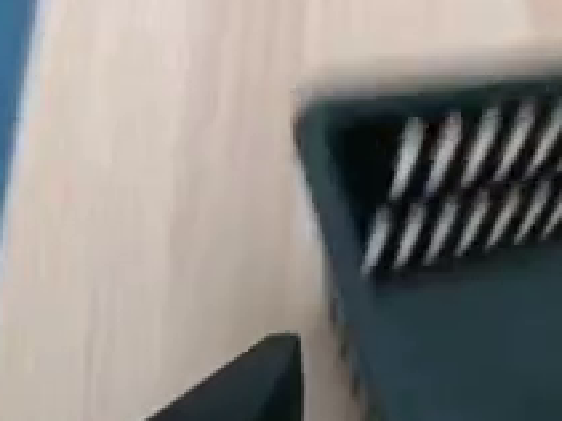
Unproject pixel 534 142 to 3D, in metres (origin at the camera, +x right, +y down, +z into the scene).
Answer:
(0.045, -0.012, 0.149)

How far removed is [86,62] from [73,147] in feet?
0.067

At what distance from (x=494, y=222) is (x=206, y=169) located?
5.9 centimetres

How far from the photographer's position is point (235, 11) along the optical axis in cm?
19.6

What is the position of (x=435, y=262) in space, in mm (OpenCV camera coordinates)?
(32, 11, 173)

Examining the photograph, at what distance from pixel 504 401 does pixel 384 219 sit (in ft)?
0.144

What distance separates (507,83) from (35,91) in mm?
96

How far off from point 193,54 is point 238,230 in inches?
1.67

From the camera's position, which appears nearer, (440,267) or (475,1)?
(440,267)

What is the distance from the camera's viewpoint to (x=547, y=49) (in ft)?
0.679

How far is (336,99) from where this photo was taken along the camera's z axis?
0.426ft

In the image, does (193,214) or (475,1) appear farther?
(475,1)

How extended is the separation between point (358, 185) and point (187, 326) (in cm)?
4.3

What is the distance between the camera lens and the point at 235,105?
0.608 ft

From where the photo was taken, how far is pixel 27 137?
0.575 feet

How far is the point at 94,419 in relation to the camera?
0.501 ft

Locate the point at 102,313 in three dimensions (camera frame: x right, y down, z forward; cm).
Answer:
(-3.2, 1.9, 16.1)

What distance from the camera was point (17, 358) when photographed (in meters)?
0.156

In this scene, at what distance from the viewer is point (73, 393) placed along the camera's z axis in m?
0.154

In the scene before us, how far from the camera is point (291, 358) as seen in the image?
0.097m
